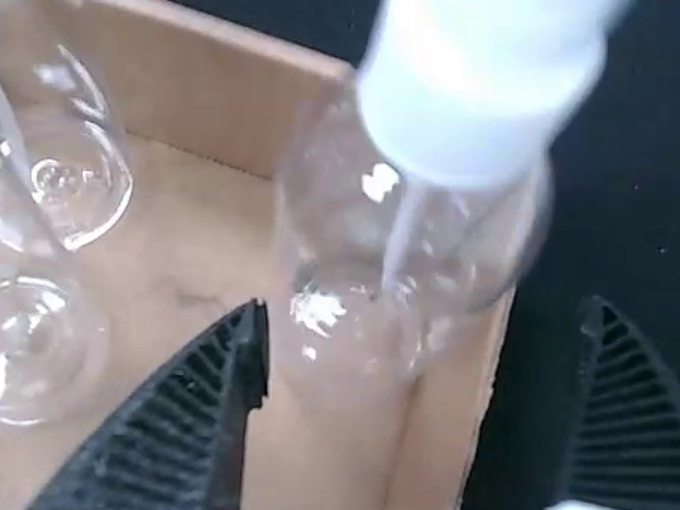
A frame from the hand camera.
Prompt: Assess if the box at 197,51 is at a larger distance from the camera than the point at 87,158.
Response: No

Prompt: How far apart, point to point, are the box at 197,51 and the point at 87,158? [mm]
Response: 54

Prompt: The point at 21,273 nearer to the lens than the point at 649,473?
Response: No

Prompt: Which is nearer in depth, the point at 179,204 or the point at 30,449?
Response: point at 30,449

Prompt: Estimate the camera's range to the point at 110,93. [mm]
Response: 176

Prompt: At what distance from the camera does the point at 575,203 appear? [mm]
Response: 199

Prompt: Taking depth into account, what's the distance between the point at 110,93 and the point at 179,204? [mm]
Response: 33

